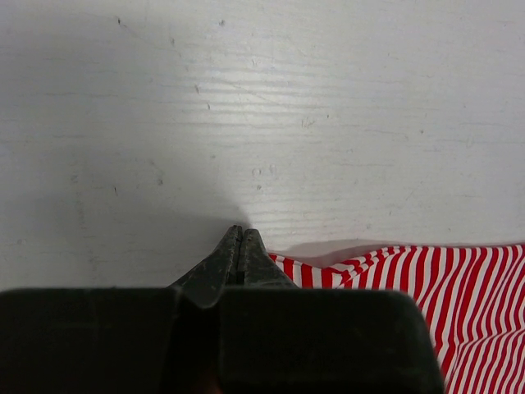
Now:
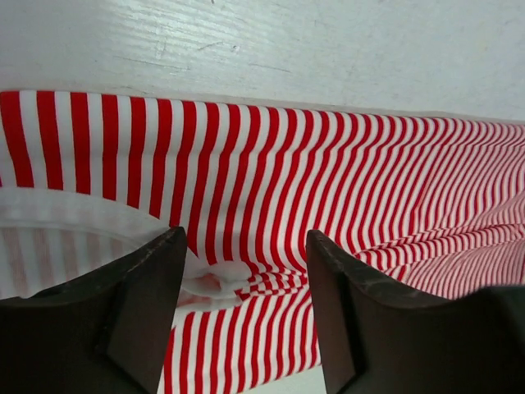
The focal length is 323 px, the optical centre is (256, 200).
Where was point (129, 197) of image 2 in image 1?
out of view
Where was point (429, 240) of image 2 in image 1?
out of view
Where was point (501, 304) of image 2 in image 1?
on the gripper
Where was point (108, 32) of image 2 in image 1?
out of view
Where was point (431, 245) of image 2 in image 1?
out of view
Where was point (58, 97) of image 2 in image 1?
out of view
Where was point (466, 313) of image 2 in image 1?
on the gripper
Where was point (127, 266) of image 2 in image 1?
on the gripper
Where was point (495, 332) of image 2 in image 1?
on the gripper
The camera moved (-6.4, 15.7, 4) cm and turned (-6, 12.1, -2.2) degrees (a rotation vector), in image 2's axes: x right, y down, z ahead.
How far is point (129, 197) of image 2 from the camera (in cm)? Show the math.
In image 1: out of view, so can't triangulate
Depth by eye ≈ 13.8 cm
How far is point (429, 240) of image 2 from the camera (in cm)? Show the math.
In image 1: out of view, so can't triangulate
Depth by eye ≈ 26.5 cm
